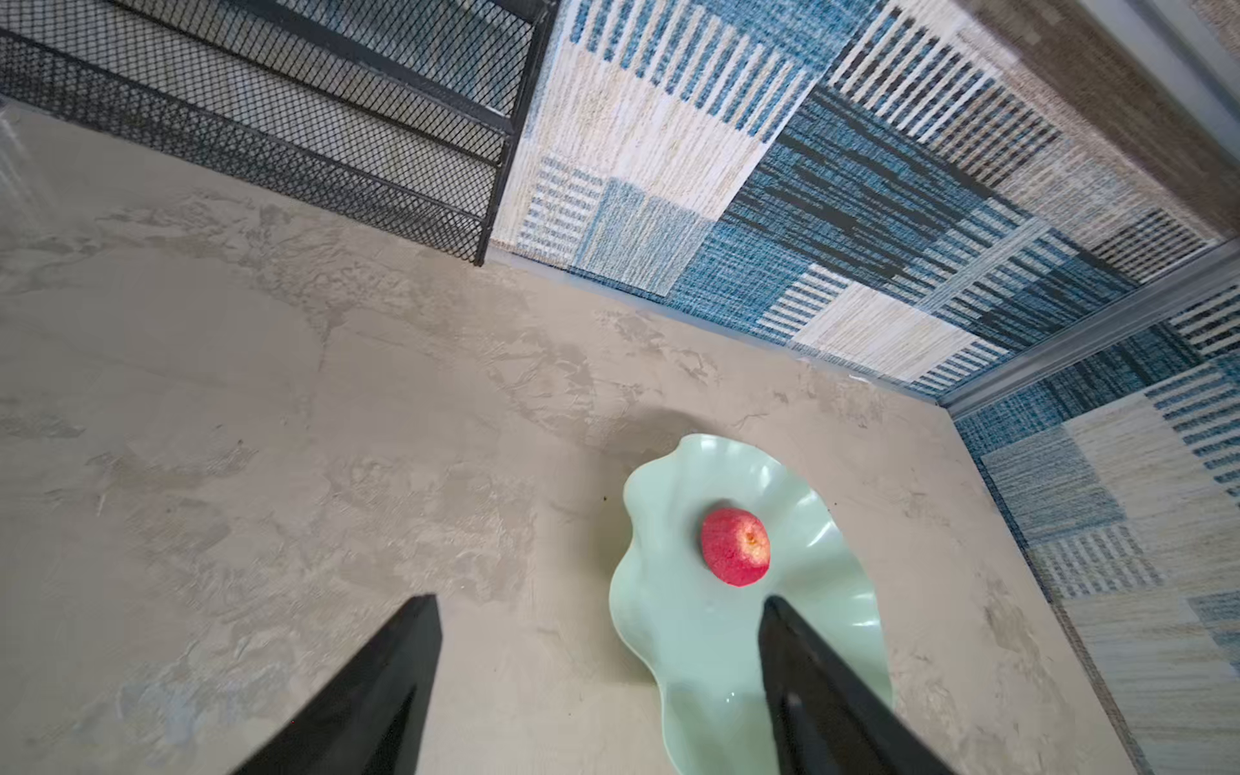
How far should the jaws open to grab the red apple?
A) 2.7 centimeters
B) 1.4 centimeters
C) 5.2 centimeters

C

